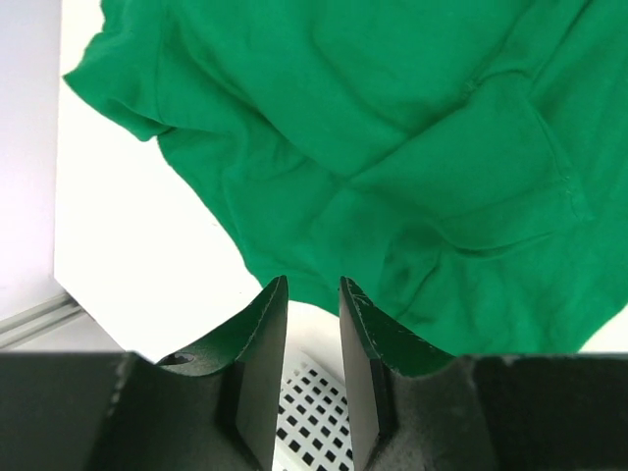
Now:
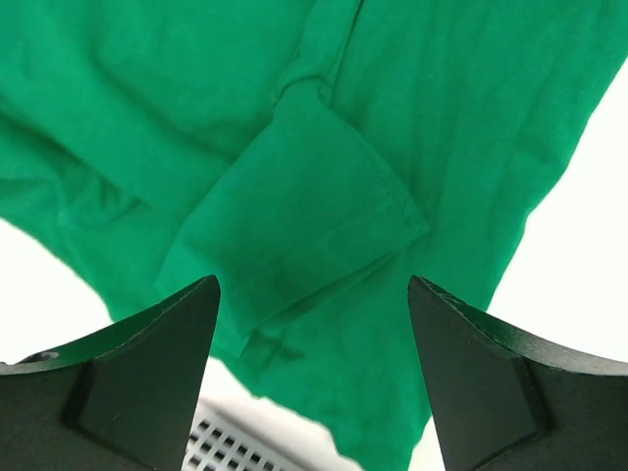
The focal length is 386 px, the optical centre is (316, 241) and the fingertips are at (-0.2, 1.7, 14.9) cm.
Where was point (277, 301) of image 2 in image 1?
[417, 264]
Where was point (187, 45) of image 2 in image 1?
[394, 33]
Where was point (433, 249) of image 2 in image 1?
[592, 236]
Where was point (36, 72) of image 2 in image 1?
[254, 43]
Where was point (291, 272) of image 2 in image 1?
[447, 235]
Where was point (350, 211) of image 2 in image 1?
[518, 192]
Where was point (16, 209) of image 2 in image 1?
[186, 158]
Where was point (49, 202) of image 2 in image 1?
[220, 155]
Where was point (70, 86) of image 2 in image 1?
[281, 58]
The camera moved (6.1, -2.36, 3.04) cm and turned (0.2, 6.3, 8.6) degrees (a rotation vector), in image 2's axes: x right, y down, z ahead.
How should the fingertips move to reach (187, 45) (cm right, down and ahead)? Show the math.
Same point in image 1: (394, 33)
Lens distortion: small
Without the rotation = (394, 33) rotated by (-0.2, -6.3, -8.6) degrees = (319, 31)
Parallax in x = 319 - 187 = 132 px
Pixels from centre = 319 - 316 = 3 px
Depth = (focal length * move right - pixels from centre * move ahead) / parallax = (386 * 6.1 - 3 * 3.04) / 132 = (2354.6 - 9.12) / 132 = 2345.48 / 132 = 17.8 cm
Right of the camera = (x - centre x) * depth / focal length = (187 - 316) * 17.8 / 386 = -5.9 cm
Down from the camera = (y - centre y) * depth / focal length = (45 - 241) * 17.8 / 386 = -9.0 cm
Offset = (right, down, depth) - fingertips = (-5.9, -9.0, 17.8) - (-0.2, 1.7, 14.9) = (-5.7, -10.7, 2.9) cm
Is that point where the fingertips would close? no
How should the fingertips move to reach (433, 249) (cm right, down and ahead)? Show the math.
Same point in image 1: (592, 236)
Lens distortion: small
Without the rotation = (592, 236) rotated by (-0.2, -6.3, -8.6) degrees = (529, 202)
Parallax in x = 529 - 433 = 96 px
Pixels from centre = 529 - 316 = 213 px
Depth = (focal length * move right - pixels from centre * move ahead) / parallax = (386 * 6.1 - 213 * 3.04) / 96 = (2354.6 - 647.52) / 96 = 1707.08 / 96 = 17.8 cm
Right of the camera = (x - centre x) * depth / focal length = (433 - 316) * 17.8 / 386 = 5.4 cm
Down from the camera = (y - centre y) * depth / focal length = (249 - 241) * 17.8 / 386 = 0.4 cm
Offset = (right, down, depth) - fingertips = (5.4, 0.4, 17.8) - (-0.2, 1.7, 14.9) = (5.6, -1.3, 2.9) cm
Is that point where the fingertips would close? no
